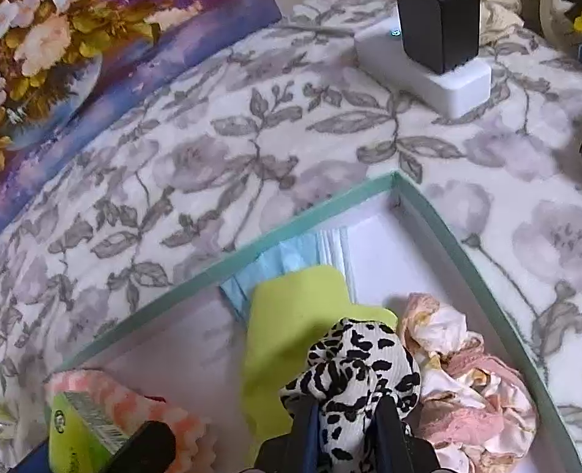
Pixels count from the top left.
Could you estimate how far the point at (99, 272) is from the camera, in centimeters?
About 29.8 centimeters.
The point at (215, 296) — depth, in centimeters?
About 23.2 centimeters.
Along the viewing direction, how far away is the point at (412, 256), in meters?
About 0.204 meters.
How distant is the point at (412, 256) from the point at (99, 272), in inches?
About 10.0 inches.
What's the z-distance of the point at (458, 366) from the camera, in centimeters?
About 14.4 centimeters.
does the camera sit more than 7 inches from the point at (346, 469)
Nope.
